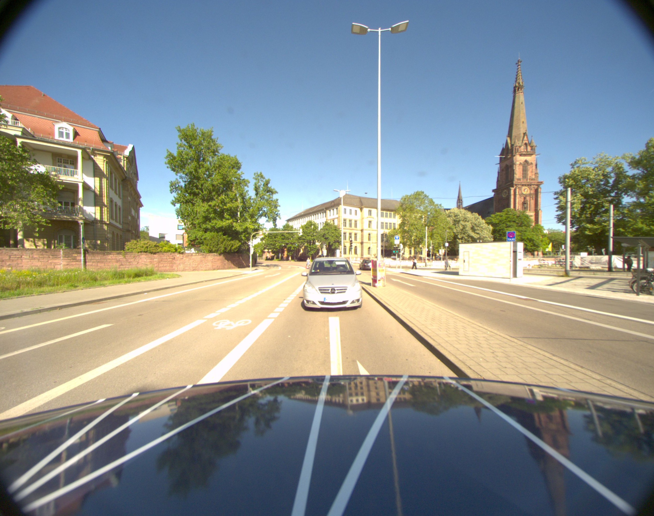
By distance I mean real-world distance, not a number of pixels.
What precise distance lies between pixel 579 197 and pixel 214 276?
2372 inches

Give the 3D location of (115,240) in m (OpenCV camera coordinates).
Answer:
(-31.40, -2.98, 33.98)

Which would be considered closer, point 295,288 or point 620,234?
point 295,288

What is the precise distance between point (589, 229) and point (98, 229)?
77.5 metres

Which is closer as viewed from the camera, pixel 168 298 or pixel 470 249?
pixel 168 298

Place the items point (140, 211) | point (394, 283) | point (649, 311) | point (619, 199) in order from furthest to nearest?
point (140, 211)
point (619, 199)
point (394, 283)
point (649, 311)

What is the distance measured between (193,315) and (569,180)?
6102 centimetres

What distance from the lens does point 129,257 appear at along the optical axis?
22454 millimetres

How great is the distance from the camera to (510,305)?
27.3ft

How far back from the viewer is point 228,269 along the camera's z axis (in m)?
32.1

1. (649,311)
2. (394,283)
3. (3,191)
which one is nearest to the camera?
(649,311)

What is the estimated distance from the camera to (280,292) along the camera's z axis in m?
11.5

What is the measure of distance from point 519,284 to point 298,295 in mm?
14066

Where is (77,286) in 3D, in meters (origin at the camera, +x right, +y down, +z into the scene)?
(-13.18, 1.36, 12.04)

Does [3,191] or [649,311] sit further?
[3,191]

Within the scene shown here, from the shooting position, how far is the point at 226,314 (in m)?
7.22

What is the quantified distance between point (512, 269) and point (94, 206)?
45975mm

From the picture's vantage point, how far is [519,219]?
77.2 meters

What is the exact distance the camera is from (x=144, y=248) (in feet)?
76.6

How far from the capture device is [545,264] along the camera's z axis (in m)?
41.2

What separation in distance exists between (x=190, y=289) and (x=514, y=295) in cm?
1698

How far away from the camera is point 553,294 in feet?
34.2

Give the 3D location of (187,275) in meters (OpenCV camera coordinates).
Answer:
(-13.82, 1.41, 22.57)
